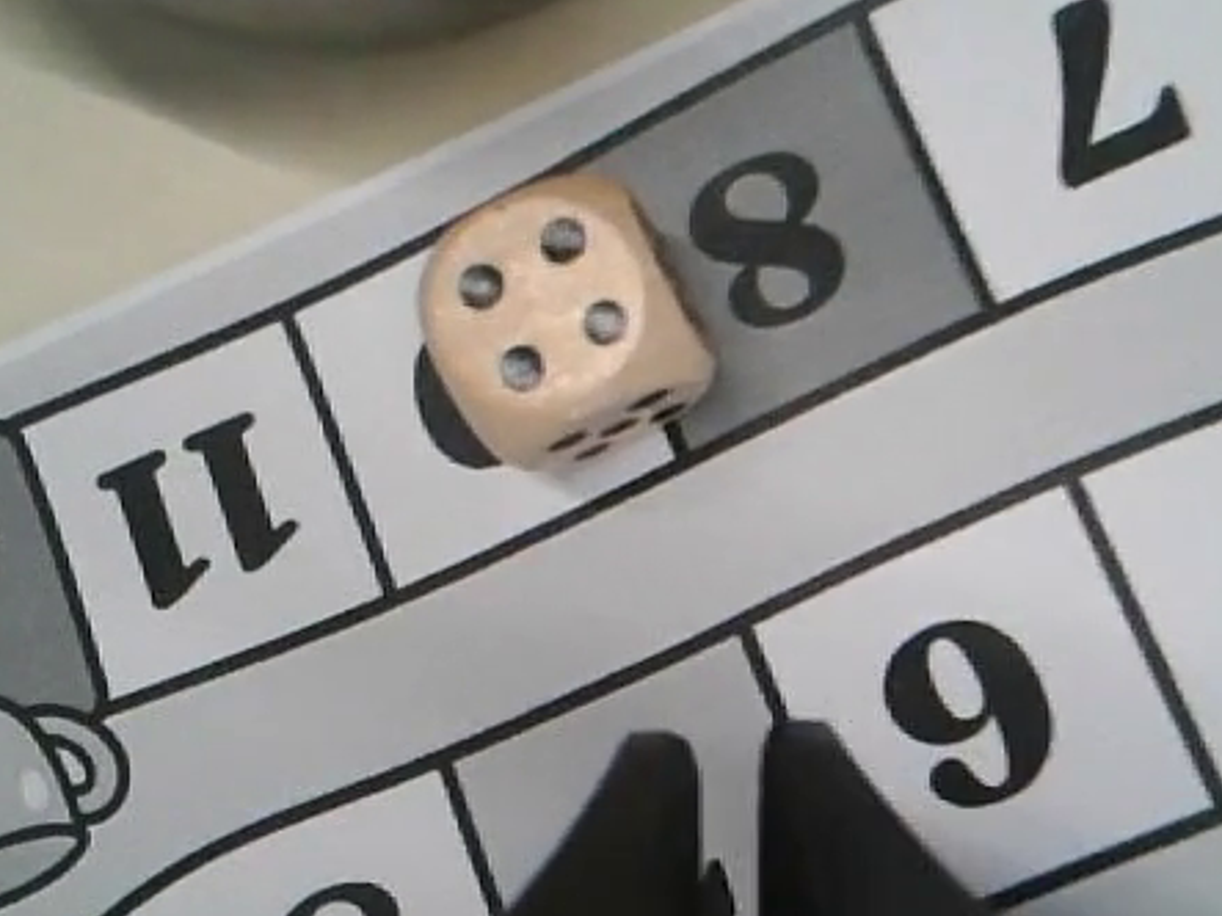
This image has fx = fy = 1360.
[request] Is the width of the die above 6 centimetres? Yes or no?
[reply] no
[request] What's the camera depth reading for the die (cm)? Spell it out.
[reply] sixteen centimetres
